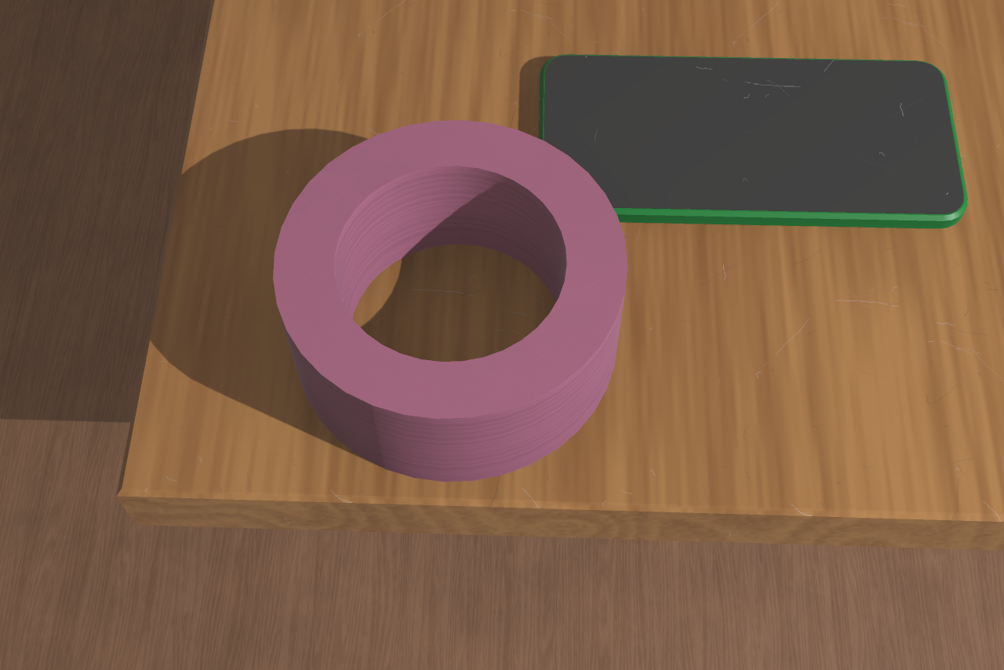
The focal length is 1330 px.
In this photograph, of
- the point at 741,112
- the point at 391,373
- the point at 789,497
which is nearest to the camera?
the point at 391,373

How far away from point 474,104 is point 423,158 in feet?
0.266

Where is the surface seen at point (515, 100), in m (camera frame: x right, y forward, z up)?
(0.005, 0.527, 0.093)

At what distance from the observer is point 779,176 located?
0.497 metres

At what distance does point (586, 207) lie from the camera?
443mm

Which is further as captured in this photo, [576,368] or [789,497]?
[789,497]

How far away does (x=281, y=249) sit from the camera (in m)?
0.435

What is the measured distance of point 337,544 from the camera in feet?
3.885

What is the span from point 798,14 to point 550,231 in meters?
0.174

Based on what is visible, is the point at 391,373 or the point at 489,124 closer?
the point at 391,373

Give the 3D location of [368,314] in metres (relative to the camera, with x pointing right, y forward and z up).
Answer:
(-0.048, 0.478, 0.007)

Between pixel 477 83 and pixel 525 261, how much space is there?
3.50 inches

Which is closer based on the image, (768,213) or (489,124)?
(489,124)

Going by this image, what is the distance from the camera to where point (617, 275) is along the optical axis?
42.9 cm

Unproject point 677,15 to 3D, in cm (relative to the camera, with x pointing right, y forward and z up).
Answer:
(7.3, 54.9, 13.2)

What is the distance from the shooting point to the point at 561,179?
1.471ft

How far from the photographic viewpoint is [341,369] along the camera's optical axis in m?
0.413

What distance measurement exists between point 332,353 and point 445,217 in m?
0.085

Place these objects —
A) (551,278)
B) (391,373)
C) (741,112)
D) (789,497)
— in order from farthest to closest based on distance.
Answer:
(741,112) → (551,278) → (789,497) → (391,373)

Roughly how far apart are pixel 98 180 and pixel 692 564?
2.378 ft

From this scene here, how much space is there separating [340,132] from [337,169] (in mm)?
73

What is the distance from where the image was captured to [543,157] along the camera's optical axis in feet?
1.487

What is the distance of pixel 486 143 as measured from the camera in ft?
1.497
